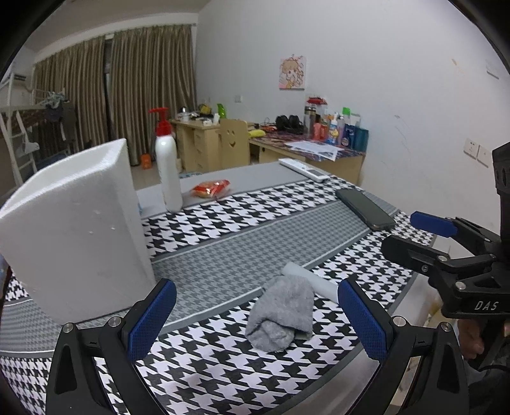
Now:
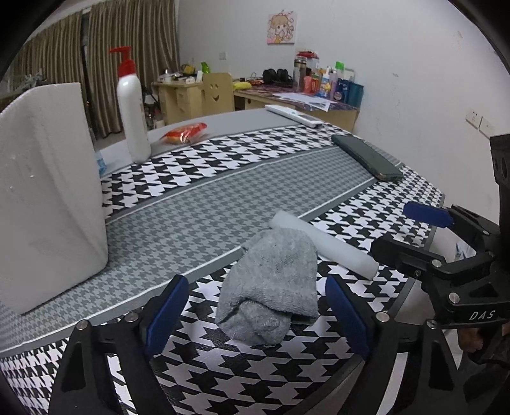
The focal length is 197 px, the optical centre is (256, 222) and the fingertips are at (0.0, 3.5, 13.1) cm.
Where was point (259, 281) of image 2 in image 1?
[274, 308]
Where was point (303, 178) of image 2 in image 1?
[308, 234]
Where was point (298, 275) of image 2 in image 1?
[300, 306]
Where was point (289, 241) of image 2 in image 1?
[294, 284]
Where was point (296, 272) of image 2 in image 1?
[298, 304]
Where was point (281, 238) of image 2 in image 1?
[289, 282]
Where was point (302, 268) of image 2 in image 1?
[303, 302]
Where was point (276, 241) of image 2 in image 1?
[286, 284]
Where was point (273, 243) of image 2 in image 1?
[283, 285]
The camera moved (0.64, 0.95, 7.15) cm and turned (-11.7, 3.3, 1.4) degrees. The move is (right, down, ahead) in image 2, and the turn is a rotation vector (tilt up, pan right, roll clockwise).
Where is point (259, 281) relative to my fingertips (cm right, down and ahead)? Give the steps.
Match in image 1: (274, 308)
Lens distortion: too large to triangulate
Depth ≈ 10.3 cm
Right of the camera = (x - centre x) · depth / focal length = (259 - 256) · 10.3 / 197 = 0.2 cm
Down from the camera = (y - centre y) · depth / focal length = (281 - 222) · 10.3 / 197 = 3.1 cm
Offset = (right, down, depth) - fingertips = (0.2, 3.1, 10.3) - (0.0, 3.5, 13.1) = (0.2, -0.4, -2.8) cm
Is that point where the fingertips would close? maybe
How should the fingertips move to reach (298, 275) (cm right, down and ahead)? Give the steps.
Match in image 1: (300, 306)
Lens distortion: too large to triangulate
Depth ≈ 13.0 cm
Right of the camera ≈ 2.9 cm
Down from the camera ≈ 3.6 cm
Offset = (right, down, depth) - fingertips = (2.9, 3.6, 13.0) - (0.0, 3.5, 13.1) = (2.9, 0.1, -0.1) cm
Is that point where the fingertips would close? maybe
